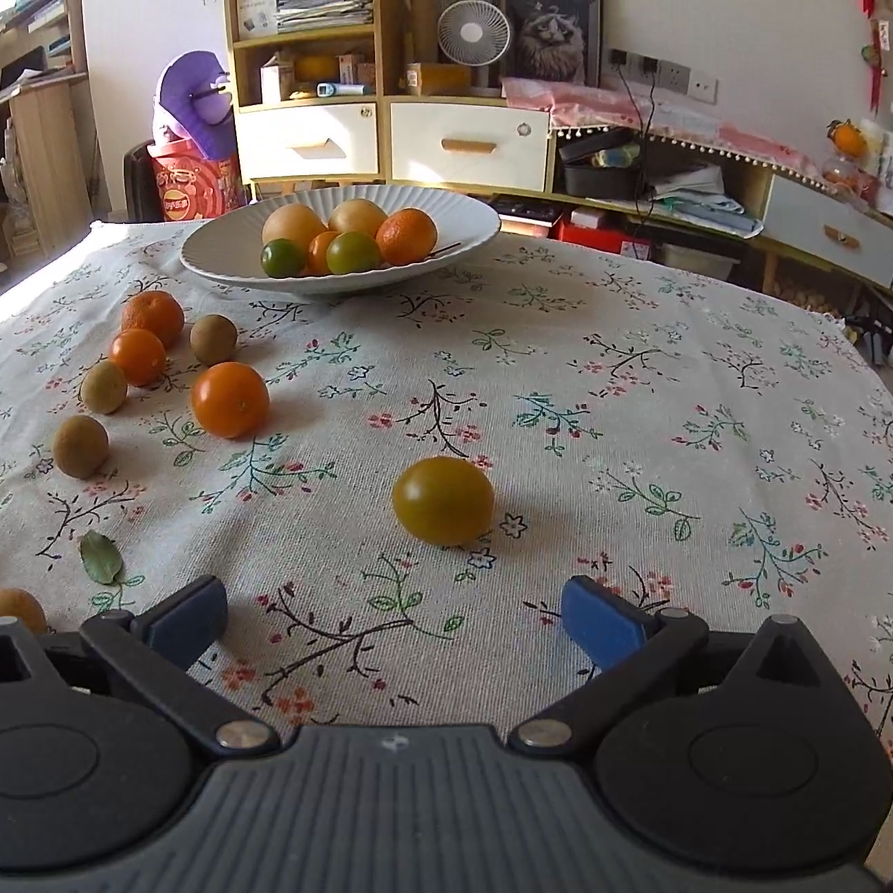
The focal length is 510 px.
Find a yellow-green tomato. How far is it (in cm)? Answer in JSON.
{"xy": [440, 497], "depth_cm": 15.1}
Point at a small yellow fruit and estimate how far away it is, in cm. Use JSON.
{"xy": [105, 382], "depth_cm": 21.3}
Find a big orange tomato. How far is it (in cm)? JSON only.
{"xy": [231, 401], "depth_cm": 19.3}
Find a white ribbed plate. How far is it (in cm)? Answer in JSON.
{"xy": [223, 249], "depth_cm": 30.9}
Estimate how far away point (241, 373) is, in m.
0.198
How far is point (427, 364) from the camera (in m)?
0.236
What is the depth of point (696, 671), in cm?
7.1
